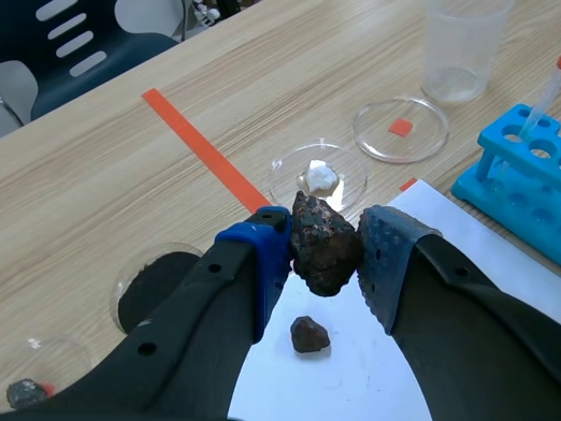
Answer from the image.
The direct distance between the surface at [38, 52] and the rough brown mineral @ [324, 245] works out to 1.158 m.
Comparing how far the rough brown mineral @ [324, 245] and the surface at [45, 75] are from the camera, the nearer is the rough brown mineral @ [324, 245].
Ranking the surface at [15, 392] and the surface at [440, 345] by depth, the farther comes out as the surface at [15, 392].
